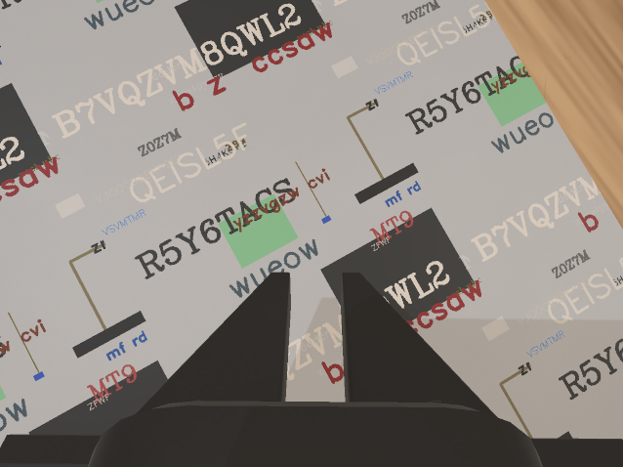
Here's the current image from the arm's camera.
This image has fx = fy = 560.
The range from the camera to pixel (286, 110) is 17.8 cm.
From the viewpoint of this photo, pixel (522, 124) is 18.4 cm away.
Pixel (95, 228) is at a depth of 16.9 cm.
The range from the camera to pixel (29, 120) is 17.1 cm.
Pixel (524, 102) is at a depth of 18.5 cm.
